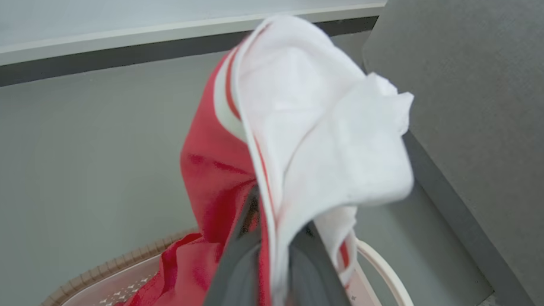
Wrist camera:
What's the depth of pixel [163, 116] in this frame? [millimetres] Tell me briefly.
Roughly 493 millimeters from the viewpoint.

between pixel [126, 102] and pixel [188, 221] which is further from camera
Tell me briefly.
Pixel [126, 102] is farther.

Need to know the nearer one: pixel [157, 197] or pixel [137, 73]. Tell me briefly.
Closer: pixel [157, 197]

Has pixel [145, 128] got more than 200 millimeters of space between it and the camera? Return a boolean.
True

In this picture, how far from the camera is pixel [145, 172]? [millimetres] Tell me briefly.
About 431 millimeters.

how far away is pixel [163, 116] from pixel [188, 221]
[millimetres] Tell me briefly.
The distance is about 194 millimeters.

